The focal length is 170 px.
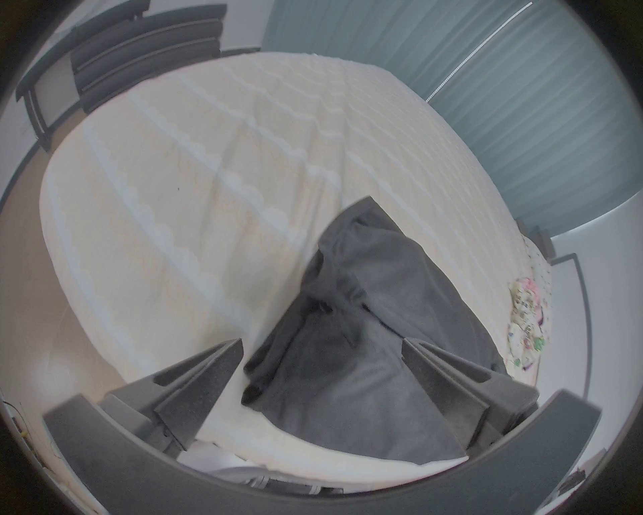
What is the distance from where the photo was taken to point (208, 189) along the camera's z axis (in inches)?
5.06

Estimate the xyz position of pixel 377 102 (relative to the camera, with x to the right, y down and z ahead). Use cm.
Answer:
(14.8, -40.0, 34.1)

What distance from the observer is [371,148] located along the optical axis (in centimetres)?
23.7

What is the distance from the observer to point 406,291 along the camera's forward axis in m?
0.172

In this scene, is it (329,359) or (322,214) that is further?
(322,214)

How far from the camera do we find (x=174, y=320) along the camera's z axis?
0.094 m

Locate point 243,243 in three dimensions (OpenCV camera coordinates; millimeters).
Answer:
(-59, -11, 129)

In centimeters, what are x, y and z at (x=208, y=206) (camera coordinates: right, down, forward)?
(-9.2, -4.2, 12.5)

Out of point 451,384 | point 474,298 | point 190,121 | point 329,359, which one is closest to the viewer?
point 451,384

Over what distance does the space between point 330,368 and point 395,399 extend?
0.080 meters

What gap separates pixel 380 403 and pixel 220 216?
0.686 feet

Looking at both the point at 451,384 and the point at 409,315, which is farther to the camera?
the point at 409,315

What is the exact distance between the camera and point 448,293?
0.655 feet

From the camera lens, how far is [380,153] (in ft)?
0.795

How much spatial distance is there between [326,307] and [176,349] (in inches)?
4.46

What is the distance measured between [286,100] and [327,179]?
0.172 metres

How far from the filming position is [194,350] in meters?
0.094

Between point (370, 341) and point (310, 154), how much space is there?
0.664ft

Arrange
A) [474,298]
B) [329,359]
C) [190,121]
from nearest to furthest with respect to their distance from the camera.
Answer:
1. [329,359]
2. [190,121]
3. [474,298]

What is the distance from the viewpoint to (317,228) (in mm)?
156

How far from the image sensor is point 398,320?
0.505 ft

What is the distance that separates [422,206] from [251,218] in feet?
0.799

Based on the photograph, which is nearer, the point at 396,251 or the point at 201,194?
the point at 201,194
